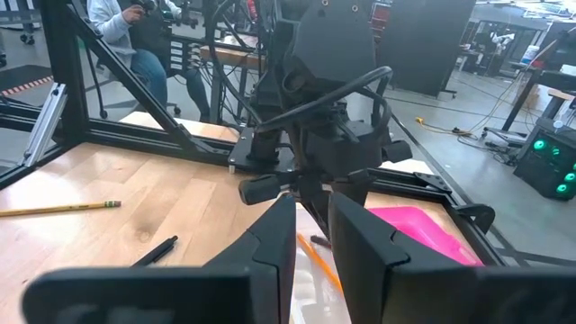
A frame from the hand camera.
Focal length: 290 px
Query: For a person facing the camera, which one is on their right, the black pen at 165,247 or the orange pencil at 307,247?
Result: The black pen
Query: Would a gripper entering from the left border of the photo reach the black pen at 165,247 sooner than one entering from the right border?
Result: Yes
